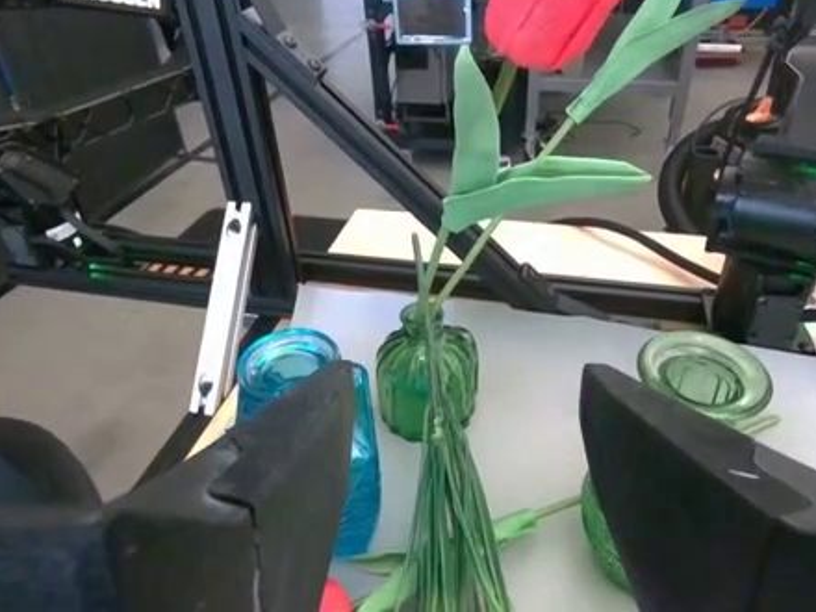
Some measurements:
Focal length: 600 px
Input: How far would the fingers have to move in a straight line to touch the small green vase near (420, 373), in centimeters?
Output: 25.6 centimeters
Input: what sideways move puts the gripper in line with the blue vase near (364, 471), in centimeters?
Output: 3.4 centimeters to the left
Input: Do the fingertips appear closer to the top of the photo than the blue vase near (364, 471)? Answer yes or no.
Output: yes
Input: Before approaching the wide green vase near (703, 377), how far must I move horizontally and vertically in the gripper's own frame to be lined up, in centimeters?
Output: 10.6 centimeters to the right; 6.6 centimeters down
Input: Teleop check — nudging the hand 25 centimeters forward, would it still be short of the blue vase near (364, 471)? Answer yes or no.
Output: no
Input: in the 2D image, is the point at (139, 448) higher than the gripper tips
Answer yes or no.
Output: no
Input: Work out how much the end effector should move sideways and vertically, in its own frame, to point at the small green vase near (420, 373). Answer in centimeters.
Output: 0.9 centimeters to the left; 12.4 centimeters down
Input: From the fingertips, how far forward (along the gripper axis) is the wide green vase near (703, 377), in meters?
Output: 0.118 meters
